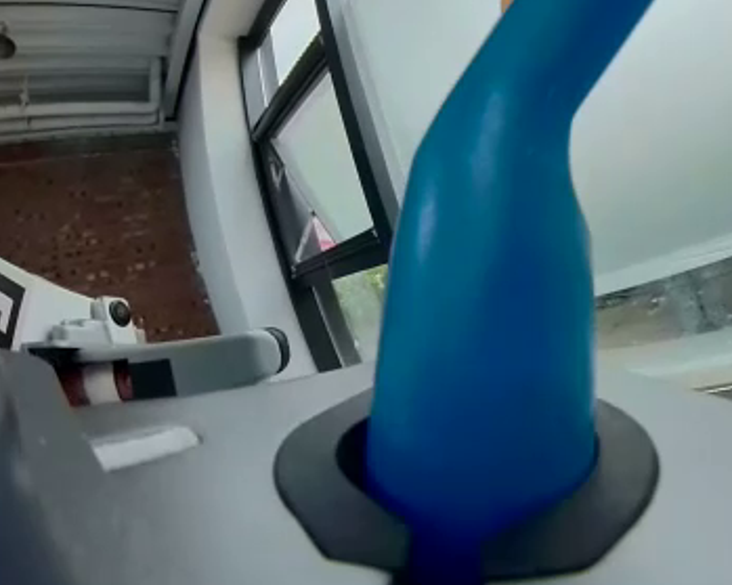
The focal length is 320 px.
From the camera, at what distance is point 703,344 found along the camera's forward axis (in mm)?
508

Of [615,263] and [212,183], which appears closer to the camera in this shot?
[615,263]

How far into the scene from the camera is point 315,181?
1.437 metres

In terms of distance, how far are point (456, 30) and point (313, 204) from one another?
1038 mm

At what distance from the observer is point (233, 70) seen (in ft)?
5.201

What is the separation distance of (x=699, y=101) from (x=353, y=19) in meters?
1.160

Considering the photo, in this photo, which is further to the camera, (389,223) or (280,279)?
(280,279)

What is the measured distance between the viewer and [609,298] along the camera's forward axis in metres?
0.642

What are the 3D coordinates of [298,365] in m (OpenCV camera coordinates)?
(-0.336, 0.366, 1.706)

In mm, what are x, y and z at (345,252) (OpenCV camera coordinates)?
(-81, -146, 1233)

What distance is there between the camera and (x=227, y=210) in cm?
158.5

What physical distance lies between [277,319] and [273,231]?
0.436m

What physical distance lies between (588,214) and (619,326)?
12.88 inches

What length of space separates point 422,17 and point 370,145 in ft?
1.436

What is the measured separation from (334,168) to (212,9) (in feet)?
4.008

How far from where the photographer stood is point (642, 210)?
0.463 meters

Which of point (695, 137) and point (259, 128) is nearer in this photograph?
point (695, 137)

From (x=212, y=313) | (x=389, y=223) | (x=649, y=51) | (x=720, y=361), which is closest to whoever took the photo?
(x=649, y=51)

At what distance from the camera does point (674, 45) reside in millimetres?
266

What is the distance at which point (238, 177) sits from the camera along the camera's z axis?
63.49 inches

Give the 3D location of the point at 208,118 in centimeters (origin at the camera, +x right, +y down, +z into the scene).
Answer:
(-89.0, -82.8, 153.3)

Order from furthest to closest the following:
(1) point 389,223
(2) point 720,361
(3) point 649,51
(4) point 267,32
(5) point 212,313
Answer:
(5) point 212,313, (4) point 267,32, (1) point 389,223, (2) point 720,361, (3) point 649,51

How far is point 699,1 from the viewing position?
0.181 meters
